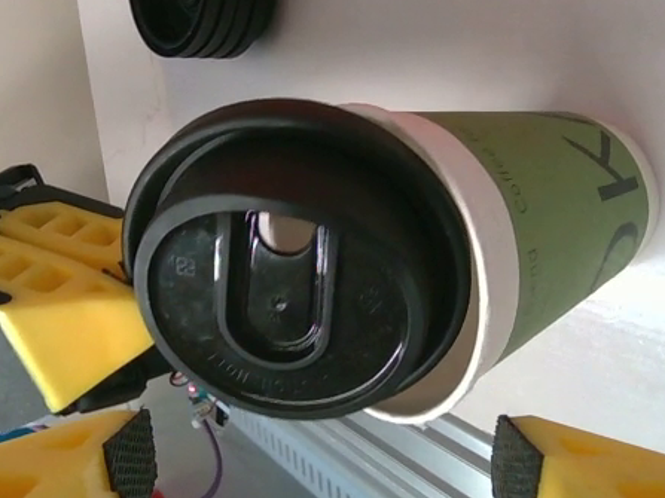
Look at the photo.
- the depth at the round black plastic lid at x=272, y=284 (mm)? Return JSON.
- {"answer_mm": 123}
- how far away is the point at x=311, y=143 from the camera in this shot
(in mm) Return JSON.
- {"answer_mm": 125}
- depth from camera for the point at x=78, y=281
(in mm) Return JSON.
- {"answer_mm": 154}
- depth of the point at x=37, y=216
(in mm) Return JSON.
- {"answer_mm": 181}
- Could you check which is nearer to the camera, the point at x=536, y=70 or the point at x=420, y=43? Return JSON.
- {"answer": "point at x=536, y=70"}
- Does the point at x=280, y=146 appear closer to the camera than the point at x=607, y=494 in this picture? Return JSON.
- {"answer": false}
